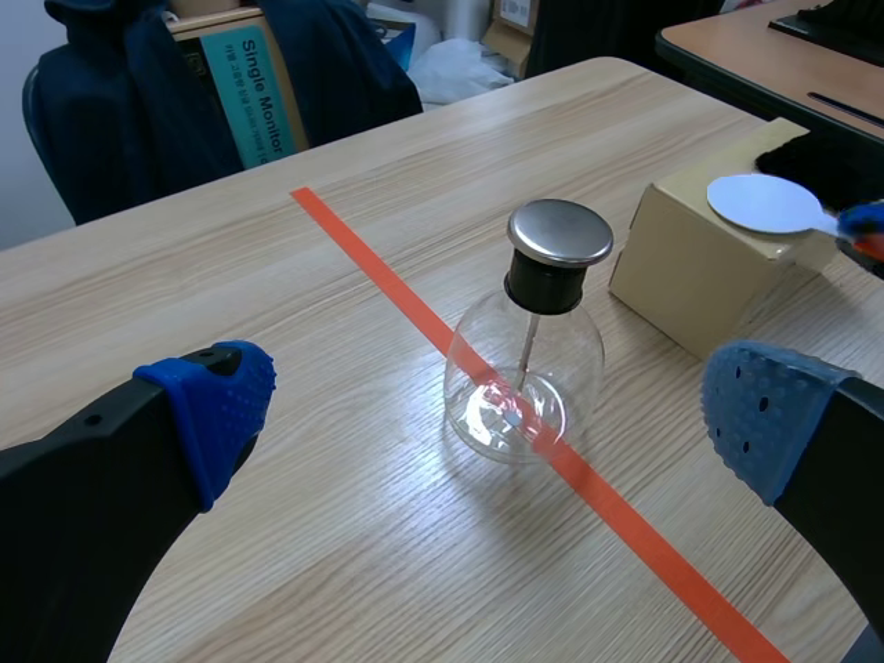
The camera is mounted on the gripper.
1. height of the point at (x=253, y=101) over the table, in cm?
3.1cm
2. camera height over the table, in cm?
30.9cm
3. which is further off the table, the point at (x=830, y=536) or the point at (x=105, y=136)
The point at (x=830, y=536)
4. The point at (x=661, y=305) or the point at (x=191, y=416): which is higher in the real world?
The point at (x=191, y=416)
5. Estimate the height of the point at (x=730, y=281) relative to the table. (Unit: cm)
7.0cm
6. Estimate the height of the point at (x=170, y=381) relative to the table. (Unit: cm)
24.1cm
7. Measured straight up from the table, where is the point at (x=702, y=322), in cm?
2.9cm
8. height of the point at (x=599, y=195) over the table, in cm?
0.0cm
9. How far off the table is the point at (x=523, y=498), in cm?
0.0cm
